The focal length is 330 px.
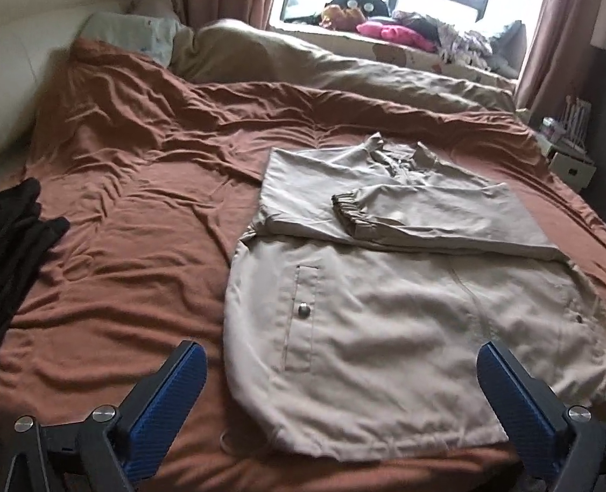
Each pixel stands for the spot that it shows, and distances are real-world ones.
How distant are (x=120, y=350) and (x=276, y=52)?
3.611 ft

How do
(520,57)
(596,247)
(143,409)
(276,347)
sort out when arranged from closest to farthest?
(143,409), (276,347), (596,247), (520,57)

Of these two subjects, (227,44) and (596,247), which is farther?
(227,44)

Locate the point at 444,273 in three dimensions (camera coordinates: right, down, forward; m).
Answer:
(0.216, 0.043, 0.477)

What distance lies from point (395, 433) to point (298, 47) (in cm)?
124.6

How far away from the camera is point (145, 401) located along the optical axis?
0.077 m

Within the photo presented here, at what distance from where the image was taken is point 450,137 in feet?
2.983

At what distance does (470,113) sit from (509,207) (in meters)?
0.543

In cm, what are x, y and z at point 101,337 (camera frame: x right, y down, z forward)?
(-24.1, 10.6, 33.1)

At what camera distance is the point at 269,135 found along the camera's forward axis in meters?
0.818

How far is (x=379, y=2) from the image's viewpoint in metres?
1.794

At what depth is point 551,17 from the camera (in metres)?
1.105

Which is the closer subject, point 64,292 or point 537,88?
point 64,292

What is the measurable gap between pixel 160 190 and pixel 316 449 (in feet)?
1.692

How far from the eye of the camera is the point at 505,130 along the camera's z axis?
923 mm

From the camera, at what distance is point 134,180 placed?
0.603m

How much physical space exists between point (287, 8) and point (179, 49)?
1.372 metres

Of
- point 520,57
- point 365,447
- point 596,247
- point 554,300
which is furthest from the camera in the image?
point 520,57

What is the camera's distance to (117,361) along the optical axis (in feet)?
1.023

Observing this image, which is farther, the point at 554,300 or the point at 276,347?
the point at 554,300

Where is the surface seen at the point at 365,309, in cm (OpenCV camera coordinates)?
(7.7, 7.9, 40.3)

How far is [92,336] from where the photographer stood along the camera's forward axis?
0.328 metres

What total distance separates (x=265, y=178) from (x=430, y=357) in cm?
43.4
